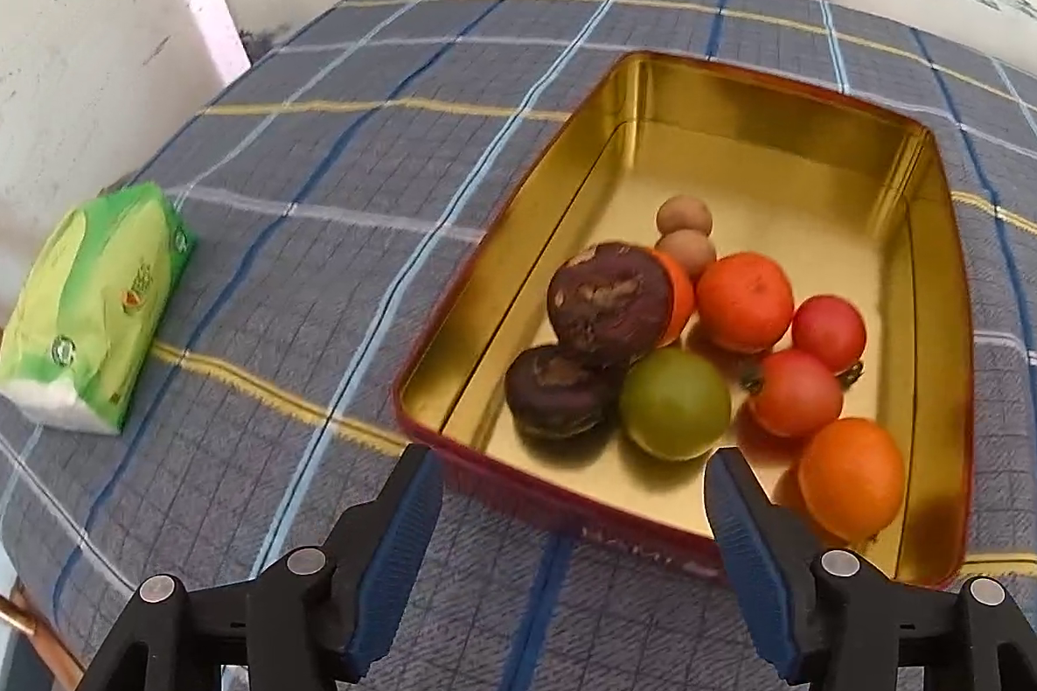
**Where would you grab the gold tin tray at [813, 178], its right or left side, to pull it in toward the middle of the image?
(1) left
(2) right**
1

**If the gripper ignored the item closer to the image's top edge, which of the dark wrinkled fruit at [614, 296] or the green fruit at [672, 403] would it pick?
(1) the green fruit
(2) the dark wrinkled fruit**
1

